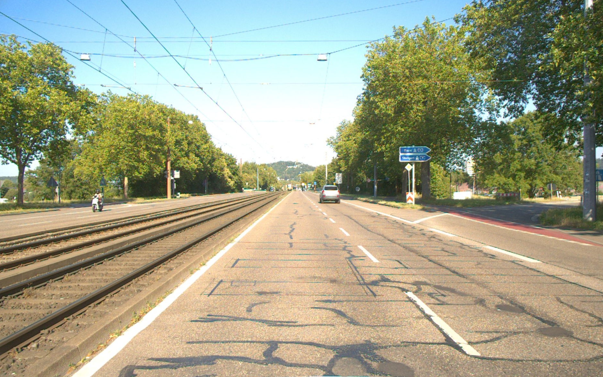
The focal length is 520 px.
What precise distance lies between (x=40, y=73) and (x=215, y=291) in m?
43.6

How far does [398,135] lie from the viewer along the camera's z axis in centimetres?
5232

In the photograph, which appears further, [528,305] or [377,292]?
[377,292]

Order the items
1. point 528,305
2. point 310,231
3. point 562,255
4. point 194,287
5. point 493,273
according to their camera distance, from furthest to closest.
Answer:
point 310,231
point 562,255
point 493,273
point 194,287
point 528,305

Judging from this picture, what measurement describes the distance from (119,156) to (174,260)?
60.2 m

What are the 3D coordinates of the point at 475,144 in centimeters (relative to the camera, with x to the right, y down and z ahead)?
(1686, -402, 5026)

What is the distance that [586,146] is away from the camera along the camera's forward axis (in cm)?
2217

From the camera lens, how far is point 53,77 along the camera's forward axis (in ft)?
151

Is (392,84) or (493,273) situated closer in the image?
(493,273)

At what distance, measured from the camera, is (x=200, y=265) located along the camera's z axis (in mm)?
9895

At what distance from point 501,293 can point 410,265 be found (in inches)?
105

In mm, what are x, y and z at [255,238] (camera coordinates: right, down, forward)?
(-1363, 1422, 15483)

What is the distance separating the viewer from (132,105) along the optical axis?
221 feet

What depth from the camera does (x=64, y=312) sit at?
6.55m

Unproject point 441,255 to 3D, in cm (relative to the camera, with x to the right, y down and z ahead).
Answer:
(321, 146, 1187)

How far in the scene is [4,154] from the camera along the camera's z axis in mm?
43707

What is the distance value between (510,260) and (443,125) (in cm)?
4102

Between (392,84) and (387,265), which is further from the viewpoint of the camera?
(392,84)

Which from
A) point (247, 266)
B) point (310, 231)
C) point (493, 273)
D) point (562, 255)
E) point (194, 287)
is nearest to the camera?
point (194, 287)

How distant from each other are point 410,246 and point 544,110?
97.0ft

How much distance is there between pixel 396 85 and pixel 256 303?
42.4 meters

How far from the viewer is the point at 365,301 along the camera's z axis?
7.09m

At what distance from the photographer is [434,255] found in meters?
12.0
